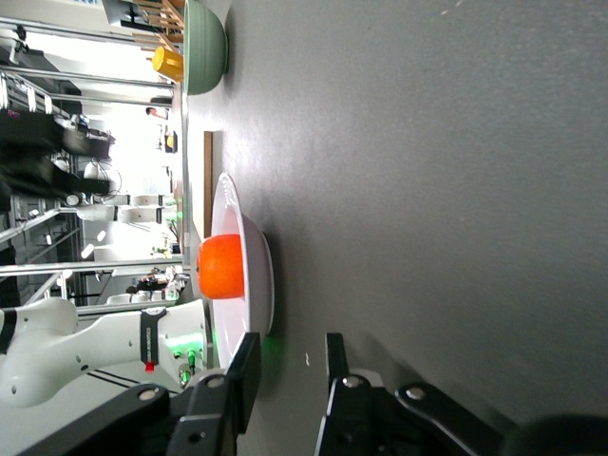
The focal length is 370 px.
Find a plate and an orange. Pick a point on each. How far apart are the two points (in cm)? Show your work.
Plate: pixel (258, 275), depth: about 29.4 cm
Orange: pixel (220, 267), depth: about 34.3 cm
Gap across the image: about 4.2 cm
Depth gap = 34.3 - 29.4 = 4.9 cm
Total distance = sqrt(gap across the image^2 + depth gap^2) = sqrt(4.2^2 + 4.9^2) = 6.5 cm
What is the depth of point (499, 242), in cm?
10.6
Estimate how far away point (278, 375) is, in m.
0.315
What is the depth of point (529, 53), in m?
0.095
